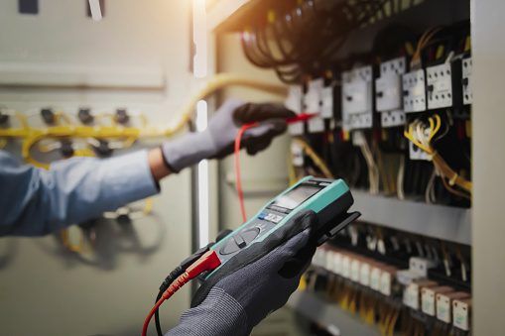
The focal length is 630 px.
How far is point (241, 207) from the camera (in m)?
1.059
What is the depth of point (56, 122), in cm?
96.8
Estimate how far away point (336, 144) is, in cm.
96.0
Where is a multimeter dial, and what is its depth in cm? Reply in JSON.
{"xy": [239, 241], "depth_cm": 65.0}
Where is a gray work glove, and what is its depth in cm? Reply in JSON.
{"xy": [227, 134], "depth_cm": 89.8}
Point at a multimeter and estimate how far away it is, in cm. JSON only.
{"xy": [287, 208], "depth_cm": 66.5}
